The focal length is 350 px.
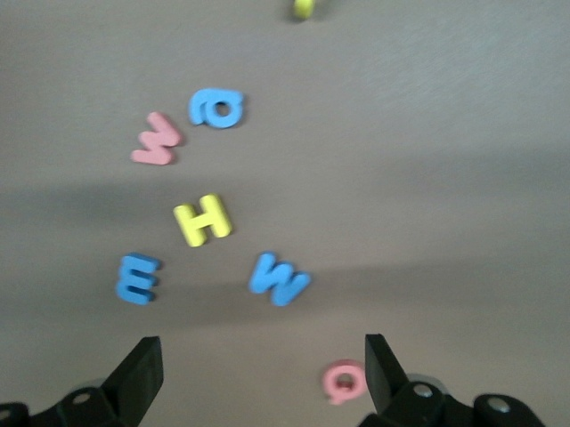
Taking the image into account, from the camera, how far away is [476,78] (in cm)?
22.1

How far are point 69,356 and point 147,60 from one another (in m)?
0.238

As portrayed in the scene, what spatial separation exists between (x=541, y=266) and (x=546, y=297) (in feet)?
0.084

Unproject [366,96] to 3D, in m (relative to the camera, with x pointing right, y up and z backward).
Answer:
(0.052, 0.078, -0.226)

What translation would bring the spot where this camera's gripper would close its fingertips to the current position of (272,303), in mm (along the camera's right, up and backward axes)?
(0, -8, -97)

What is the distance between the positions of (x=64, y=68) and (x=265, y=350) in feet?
0.811

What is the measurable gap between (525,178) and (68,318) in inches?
13.93

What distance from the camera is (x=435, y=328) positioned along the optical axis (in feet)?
0.863

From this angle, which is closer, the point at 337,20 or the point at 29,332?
the point at 337,20

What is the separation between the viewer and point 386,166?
0.236 meters

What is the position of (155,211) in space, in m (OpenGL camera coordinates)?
(-0.094, 0.003, -0.247)

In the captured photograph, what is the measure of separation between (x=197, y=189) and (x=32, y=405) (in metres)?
0.238

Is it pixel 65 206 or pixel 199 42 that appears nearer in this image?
pixel 199 42

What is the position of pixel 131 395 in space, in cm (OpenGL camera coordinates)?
(-5.5, -6.3, -12.0)

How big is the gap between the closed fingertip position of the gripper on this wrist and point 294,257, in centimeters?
9.4

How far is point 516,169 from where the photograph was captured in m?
0.234

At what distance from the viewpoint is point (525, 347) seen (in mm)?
264

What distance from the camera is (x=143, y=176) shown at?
0.241 m

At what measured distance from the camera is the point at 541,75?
0.220 m

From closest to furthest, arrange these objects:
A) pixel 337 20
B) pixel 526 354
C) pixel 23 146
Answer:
pixel 337 20, pixel 23 146, pixel 526 354

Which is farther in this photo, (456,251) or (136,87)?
(456,251)

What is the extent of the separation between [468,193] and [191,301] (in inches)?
8.51

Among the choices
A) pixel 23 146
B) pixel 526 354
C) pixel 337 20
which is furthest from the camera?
pixel 526 354

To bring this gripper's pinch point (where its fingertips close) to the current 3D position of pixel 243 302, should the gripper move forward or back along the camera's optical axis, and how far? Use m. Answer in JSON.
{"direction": "forward", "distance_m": 0.097}

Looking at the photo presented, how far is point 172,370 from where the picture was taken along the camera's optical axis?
277 mm

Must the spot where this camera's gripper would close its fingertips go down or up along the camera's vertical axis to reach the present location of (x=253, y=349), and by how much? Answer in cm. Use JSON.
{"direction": "down", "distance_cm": 4.6}

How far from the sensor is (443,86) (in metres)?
0.223
